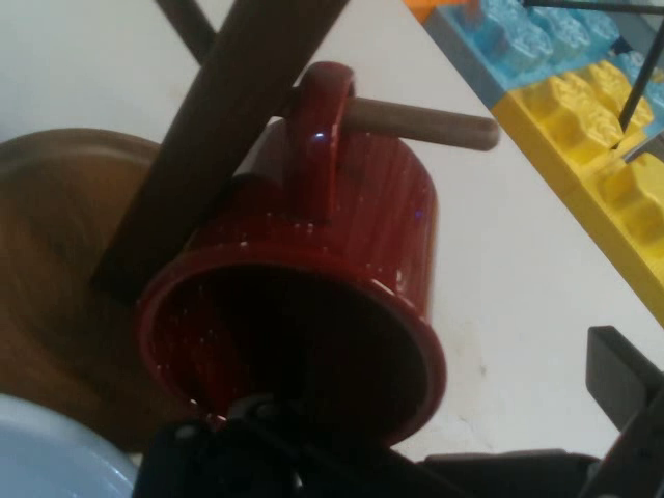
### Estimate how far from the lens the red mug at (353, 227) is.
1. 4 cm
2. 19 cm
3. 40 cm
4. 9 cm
2

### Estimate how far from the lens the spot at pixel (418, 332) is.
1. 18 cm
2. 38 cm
1

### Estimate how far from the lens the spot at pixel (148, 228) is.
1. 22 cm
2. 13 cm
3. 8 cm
1

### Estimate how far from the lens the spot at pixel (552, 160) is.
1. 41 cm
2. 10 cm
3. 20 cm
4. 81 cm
4

